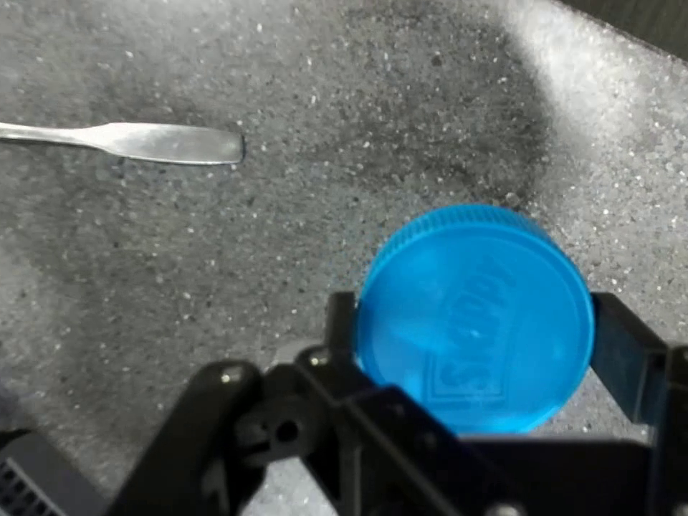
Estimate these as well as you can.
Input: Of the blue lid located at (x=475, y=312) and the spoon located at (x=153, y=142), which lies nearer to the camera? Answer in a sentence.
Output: In this photo, of the blue lid located at (x=475, y=312) and the spoon located at (x=153, y=142), the one closer to the camera is the blue lid.
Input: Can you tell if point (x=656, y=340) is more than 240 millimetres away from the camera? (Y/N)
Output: N
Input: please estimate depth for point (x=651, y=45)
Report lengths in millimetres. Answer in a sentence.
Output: From the lens, point (x=651, y=45) is about 207 millimetres away.
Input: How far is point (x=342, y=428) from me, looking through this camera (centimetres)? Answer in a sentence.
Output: Point (x=342, y=428) appears at a camera distance of 9.8 centimetres.
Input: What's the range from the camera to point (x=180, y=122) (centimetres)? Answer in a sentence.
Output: In camera coordinates, point (x=180, y=122) has a depth of 22.7 centimetres.
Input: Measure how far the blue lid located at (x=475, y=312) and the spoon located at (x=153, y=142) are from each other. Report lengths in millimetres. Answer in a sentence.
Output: The straight-line distance between the blue lid located at (x=475, y=312) and the spoon located at (x=153, y=142) is 158 millimetres.
